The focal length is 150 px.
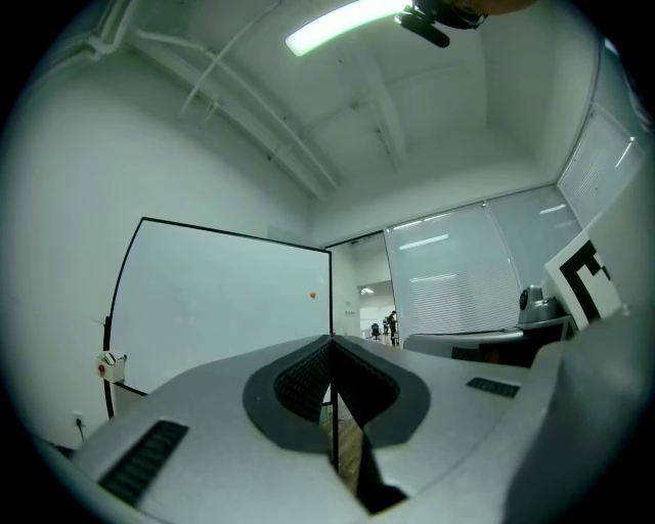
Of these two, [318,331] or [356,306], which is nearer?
[318,331]

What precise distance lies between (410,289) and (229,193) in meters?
2.19

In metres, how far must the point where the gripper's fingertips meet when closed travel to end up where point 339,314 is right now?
2.85

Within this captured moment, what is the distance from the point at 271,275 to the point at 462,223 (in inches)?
77.28

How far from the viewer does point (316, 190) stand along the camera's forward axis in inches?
95.41

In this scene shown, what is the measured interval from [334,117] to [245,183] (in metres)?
1.42

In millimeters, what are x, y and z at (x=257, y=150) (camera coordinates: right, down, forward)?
(-1015, -1548, 1783)

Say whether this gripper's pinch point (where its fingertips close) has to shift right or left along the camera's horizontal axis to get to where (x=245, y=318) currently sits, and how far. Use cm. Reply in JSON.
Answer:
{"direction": "left", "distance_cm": 39.6}

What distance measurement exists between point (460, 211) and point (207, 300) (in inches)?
92.70

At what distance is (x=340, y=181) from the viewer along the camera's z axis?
8.334 feet

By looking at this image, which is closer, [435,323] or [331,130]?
[435,323]

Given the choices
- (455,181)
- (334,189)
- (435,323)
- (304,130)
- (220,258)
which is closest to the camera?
(220,258)

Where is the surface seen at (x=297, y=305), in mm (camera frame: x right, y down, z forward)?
(-167, 231, 770)

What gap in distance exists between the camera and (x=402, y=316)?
1.51 meters

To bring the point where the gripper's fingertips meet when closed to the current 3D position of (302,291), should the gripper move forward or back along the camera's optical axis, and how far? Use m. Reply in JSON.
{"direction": "forward", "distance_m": 0.699}

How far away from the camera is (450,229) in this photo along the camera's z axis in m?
1.46

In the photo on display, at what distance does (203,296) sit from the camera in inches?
22.64

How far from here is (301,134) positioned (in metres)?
1.76

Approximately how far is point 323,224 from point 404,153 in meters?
1.66

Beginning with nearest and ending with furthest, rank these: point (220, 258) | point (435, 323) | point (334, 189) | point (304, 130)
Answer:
point (220, 258), point (435, 323), point (304, 130), point (334, 189)

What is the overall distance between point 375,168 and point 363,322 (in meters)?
3.06

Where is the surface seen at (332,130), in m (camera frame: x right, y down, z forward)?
(0.033, -1.799, 1.753)

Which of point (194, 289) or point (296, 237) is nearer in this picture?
point (194, 289)

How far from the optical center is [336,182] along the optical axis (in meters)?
2.52

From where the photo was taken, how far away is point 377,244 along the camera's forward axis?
3.39 m

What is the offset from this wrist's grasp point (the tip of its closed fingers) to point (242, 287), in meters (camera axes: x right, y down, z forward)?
(-0.426, 0.072, 0.565)

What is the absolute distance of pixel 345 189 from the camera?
2.42 m
